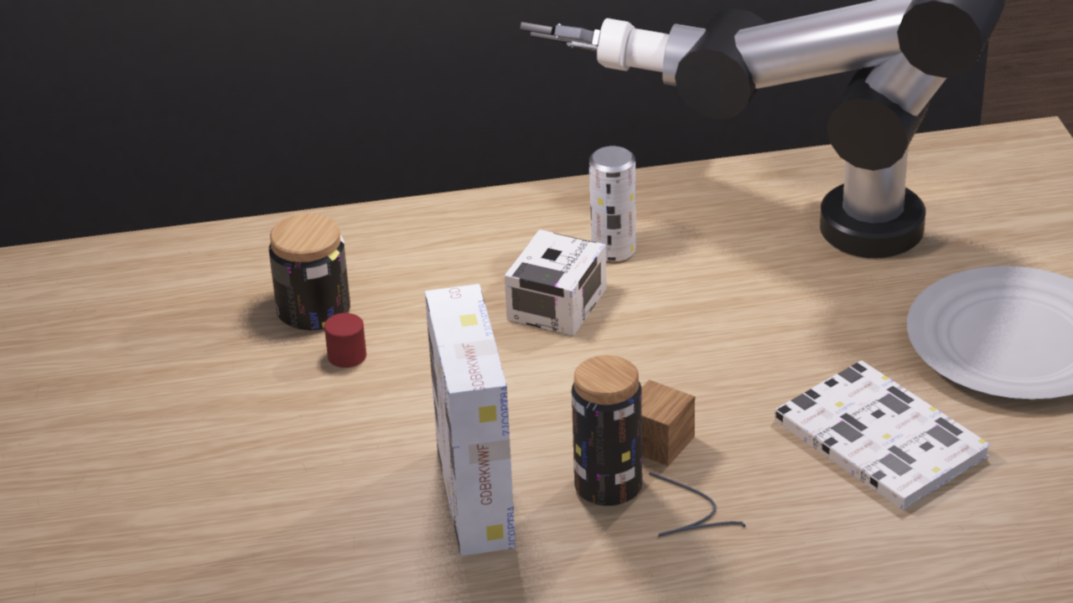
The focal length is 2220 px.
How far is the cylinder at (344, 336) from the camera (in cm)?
250.8
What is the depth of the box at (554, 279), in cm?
268.7
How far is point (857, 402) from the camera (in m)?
2.374
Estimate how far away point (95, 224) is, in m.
3.030
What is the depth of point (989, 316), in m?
2.506
